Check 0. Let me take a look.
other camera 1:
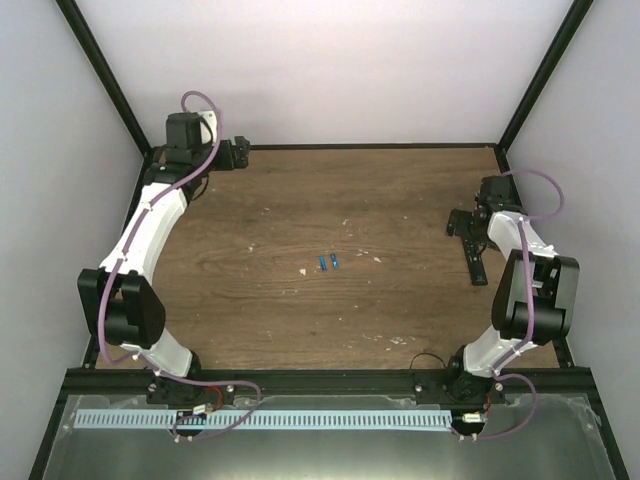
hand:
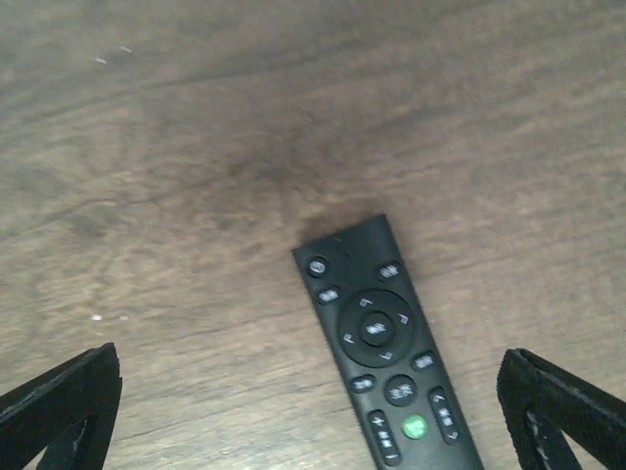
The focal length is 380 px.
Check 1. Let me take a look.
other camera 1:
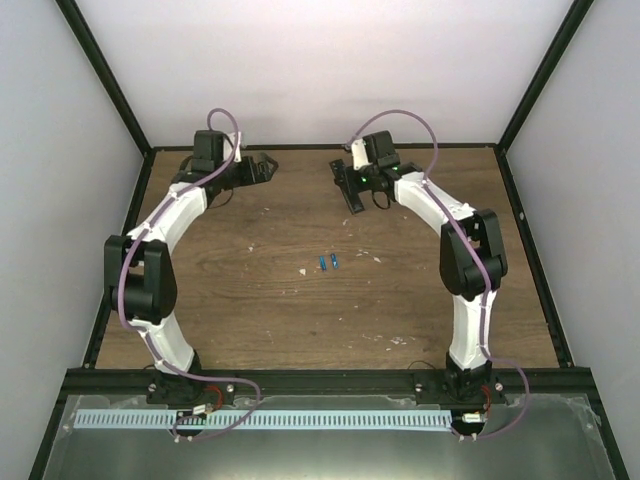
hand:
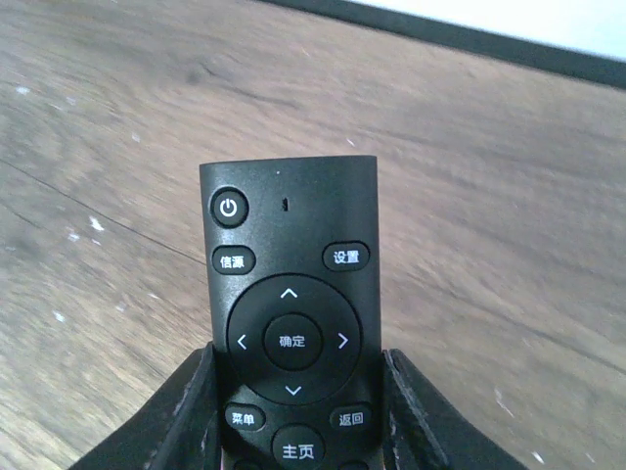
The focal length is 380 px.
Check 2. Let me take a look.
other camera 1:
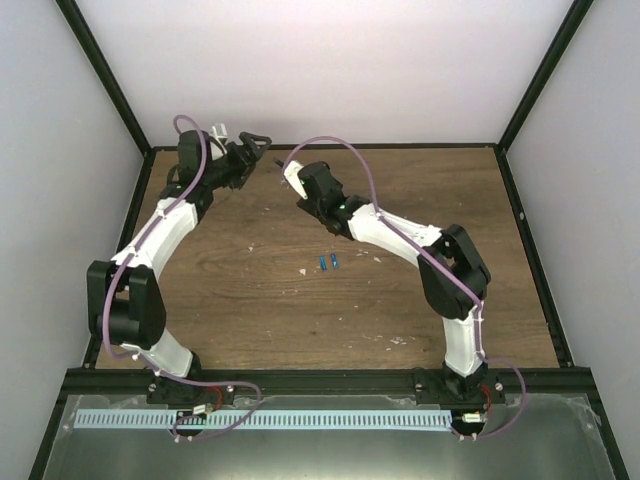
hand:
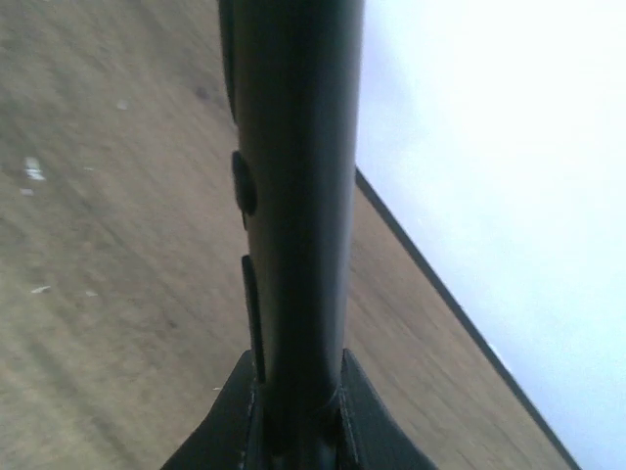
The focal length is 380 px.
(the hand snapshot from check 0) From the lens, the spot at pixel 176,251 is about 16.2 centimetres away.
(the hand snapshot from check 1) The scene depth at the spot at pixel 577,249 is 21.8 centimetres.
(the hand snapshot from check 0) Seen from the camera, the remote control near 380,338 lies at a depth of 14.3 centimetres.
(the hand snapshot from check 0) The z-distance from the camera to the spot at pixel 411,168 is 15.8 centimetres.
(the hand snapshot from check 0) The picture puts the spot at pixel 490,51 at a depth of 15.7 centimetres.
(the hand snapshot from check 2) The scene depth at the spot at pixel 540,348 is 44.3 centimetres.
